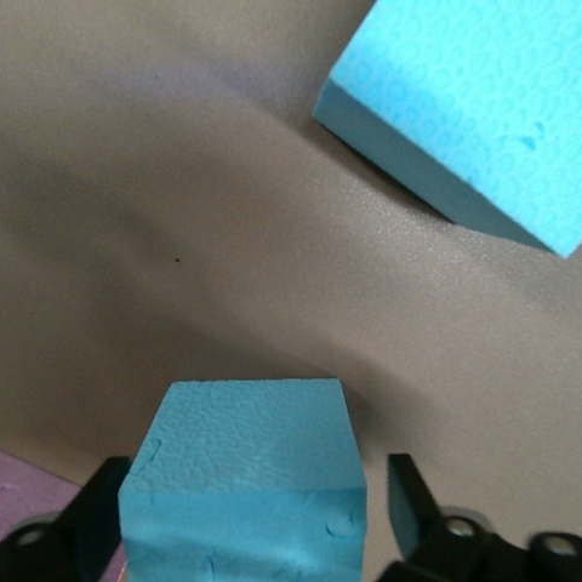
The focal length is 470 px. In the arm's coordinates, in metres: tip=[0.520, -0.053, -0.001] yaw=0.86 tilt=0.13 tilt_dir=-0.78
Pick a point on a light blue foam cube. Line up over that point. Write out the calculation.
Light blue foam cube: pixel (246, 485)
Where the gripper would land: (261, 455)
Error right in the picture ≈ 0.000 m
Error up in the picture ≈ 0.029 m, after correcting for the viewing angle (in raw pixels, the point is below the landing spot)
Picture right, in the arm's axes = (cos(yaw), sin(yaw)) = (cos(0.86), sin(0.86)) = (0.652, 0.758)
Picture up, in the arm's axes = (-sin(yaw), cos(yaw)) = (-0.758, 0.652)
Move = error right × picture right + error up × picture up = 0.000 × (0.652, 0.758) + 0.029 × (-0.758, 0.652) = (-0.022, 0.019) m
New position = tip + move = (0.520, -0.053) + (-0.022, 0.019) = (0.498, -0.034) m
Length of the move = √((-0.022)² + 0.019²) = 0.029 m
Lined up before moving (within 0.02 m)? 0.029 ≥ 0.02, so no
